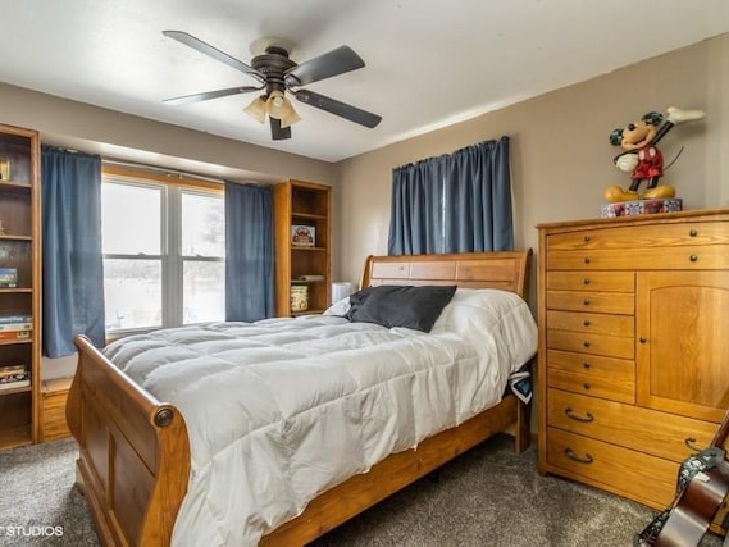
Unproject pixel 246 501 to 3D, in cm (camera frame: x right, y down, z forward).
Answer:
(-35, 69, 118)

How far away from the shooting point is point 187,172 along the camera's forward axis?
3773mm

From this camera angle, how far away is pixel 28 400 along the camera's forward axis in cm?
298

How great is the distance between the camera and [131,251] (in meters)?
3.52

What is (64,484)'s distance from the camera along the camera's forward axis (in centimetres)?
219

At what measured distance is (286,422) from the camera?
1.35 m

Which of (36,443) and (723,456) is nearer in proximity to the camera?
(723,456)

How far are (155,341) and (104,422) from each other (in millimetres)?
441

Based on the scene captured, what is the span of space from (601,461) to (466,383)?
2.69 feet

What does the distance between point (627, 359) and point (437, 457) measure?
3.62ft

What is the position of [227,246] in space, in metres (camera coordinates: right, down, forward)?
(-1.40, -0.27, 3.98)

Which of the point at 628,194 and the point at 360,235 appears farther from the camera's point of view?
the point at 360,235

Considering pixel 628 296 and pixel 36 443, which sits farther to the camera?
pixel 36 443

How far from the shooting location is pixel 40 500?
2035mm

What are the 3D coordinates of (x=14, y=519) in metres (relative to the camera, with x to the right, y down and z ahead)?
(-1.69, 1.19, 1.88)

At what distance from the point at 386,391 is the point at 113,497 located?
120cm

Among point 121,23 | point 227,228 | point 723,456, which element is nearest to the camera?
point 723,456

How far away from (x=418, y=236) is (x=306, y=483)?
8.29 ft

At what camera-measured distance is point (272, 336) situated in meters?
2.26

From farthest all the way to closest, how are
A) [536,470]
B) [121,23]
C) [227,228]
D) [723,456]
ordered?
[227,228] > [536,470] > [121,23] > [723,456]

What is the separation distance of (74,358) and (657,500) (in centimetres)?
406

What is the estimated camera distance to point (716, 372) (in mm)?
1764

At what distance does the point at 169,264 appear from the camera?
3735 millimetres
